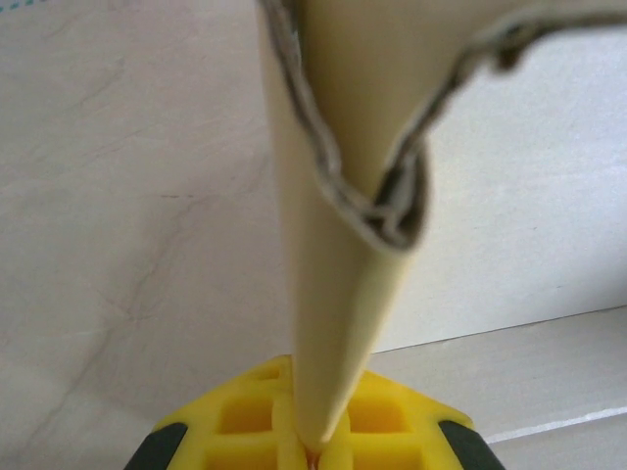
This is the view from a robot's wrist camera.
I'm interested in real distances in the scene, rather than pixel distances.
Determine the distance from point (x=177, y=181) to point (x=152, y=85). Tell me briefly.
It comes to 0.092 meters.

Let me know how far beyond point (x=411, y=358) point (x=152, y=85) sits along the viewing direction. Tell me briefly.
Roughly 0.099 meters farther from the camera.

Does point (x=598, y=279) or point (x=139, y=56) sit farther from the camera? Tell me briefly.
I'd go with point (x=139, y=56).

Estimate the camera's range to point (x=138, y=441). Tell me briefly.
Close to 0.141 meters.

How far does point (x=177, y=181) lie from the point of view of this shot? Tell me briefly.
Approximately 0.210 meters.

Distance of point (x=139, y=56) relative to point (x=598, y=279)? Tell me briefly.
0.300 meters

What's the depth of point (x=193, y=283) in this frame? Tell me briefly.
I'd estimate 0.176 meters.

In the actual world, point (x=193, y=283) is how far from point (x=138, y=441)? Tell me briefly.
0.066 meters or so.

